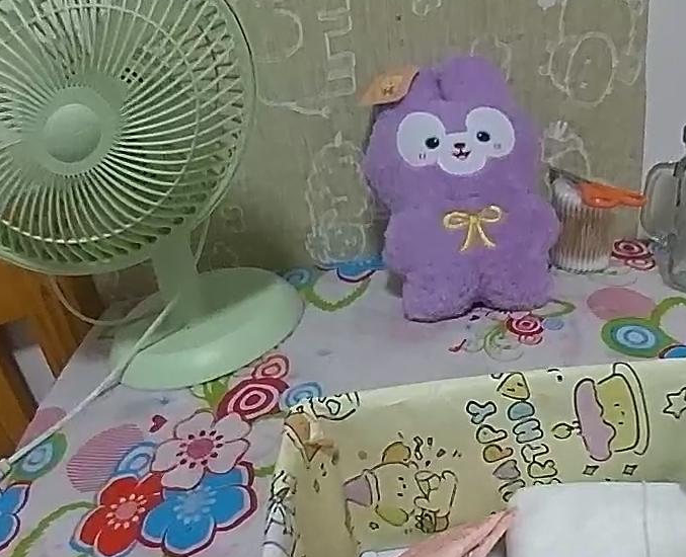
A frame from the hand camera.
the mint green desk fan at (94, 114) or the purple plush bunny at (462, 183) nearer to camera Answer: The mint green desk fan.
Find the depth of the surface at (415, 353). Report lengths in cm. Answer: 44.2 cm.
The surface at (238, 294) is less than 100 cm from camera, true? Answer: Yes.
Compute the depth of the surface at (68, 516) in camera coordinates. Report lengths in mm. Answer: 351 mm.
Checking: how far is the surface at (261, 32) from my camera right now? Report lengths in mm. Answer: 527 mm.
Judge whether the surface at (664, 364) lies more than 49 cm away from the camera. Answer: No.
